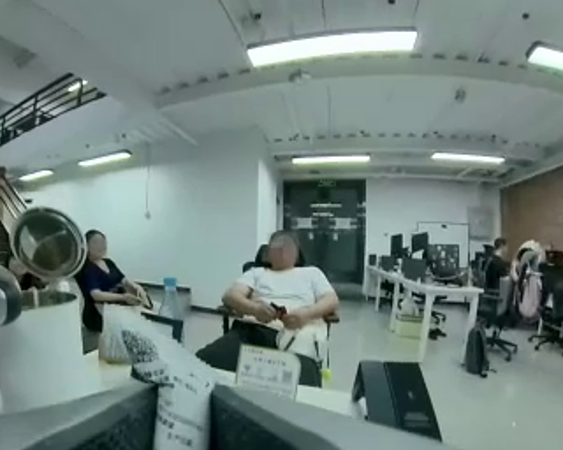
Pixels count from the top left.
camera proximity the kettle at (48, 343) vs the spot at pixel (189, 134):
The kettle at (48, 343)
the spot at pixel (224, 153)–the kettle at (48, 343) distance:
13.3 feet
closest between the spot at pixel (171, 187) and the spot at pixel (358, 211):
The spot at pixel (171, 187)
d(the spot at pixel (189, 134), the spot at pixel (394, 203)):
13.4 feet
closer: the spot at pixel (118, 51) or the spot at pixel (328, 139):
The spot at pixel (118, 51)
